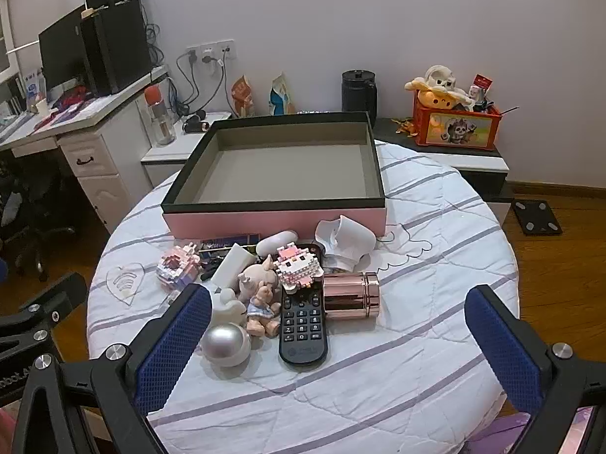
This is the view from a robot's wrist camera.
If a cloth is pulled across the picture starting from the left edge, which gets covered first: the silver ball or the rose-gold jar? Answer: the silver ball
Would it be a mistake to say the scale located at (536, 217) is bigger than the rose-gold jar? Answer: no
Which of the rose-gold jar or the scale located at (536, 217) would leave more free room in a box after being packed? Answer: the rose-gold jar
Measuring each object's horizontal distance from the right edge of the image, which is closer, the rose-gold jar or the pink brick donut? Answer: the rose-gold jar
